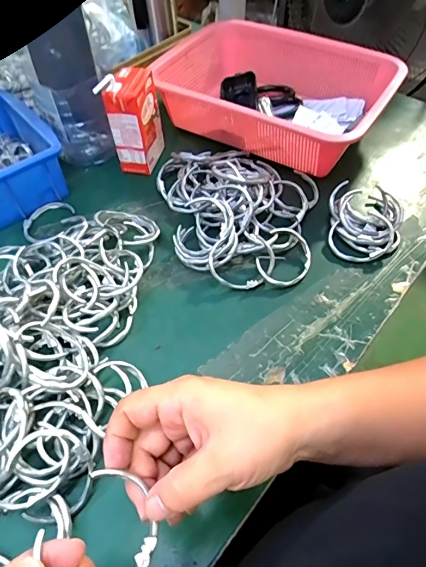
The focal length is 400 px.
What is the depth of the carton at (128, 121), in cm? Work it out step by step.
Opposite edges: (111, 73), (148, 175)
Real size ≈ 13.7 cm
Size in pixels = √((148 - 111)² + (175 - 73)²) = 109 px
Distance = focal length · real size / size in pixels = 400 · 13.7 / 109 = 50.3 cm
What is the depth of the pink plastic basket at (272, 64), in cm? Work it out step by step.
Opposite edges: (161, 56), (372, 125)
Real size ≈ 31.0 cm
Size in pixels = √((372 - 161)² + (125 - 56)²) = 222 px
Distance = focal length · real size / size in pixels = 400 · 31.0 / 222 = 55.9 cm
